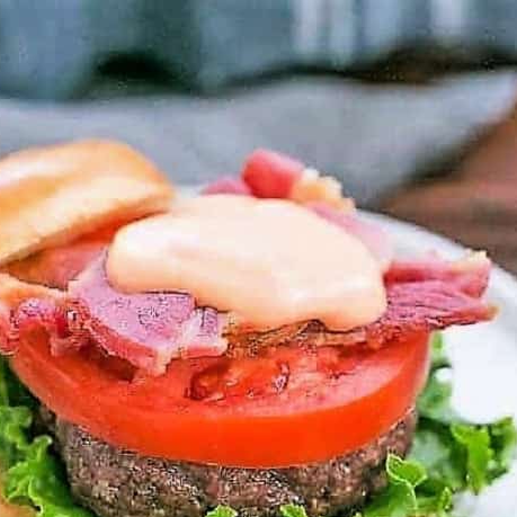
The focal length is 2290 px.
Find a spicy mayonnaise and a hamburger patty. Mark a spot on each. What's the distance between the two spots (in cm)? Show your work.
Spicy mayonnaise: at (251, 263), depth: about 49.3 cm
Hamburger patty: at (210, 488), depth: about 49.3 cm
Offset across the image: about 4.9 cm
Depth offset = 49.3 - 49.3 = 0.0 cm
Straight-line distance = sqrt(offset across the image^2 + depth offset^2) = sqrt(4.9^2 + 0.0^2) = 4.9 cm
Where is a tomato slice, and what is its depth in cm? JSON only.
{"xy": [234, 399], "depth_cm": 48.8}
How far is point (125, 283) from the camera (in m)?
0.495
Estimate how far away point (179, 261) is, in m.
0.494
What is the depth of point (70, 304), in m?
0.497
